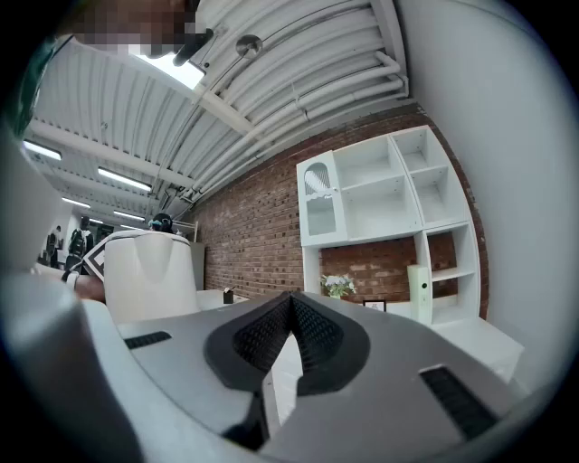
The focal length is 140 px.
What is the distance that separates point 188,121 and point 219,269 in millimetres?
2365

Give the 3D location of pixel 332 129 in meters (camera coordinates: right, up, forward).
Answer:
(0.491, 1.134, 1.379)

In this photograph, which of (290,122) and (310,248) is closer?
(310,248)

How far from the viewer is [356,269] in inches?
38.64

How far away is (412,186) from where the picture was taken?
0.611 metres

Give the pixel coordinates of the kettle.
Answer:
(150, 270)

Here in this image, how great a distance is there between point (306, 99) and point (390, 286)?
1779 millimetres

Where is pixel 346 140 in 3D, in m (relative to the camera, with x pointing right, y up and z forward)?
(0.593, 0.901, 1.246)

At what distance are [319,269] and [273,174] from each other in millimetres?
1314

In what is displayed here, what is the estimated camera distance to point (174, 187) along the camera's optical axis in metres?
2.989

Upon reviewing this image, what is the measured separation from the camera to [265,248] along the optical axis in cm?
155.7

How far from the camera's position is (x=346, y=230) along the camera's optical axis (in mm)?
783

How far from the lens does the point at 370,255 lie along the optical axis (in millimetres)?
949

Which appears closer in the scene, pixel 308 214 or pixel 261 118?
pixel 308 214

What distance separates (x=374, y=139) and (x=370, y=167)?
0.256 metres

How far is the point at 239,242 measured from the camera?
1.860m

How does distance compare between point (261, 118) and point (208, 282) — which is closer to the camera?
point (261, 118)

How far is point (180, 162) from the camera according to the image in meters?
2.230
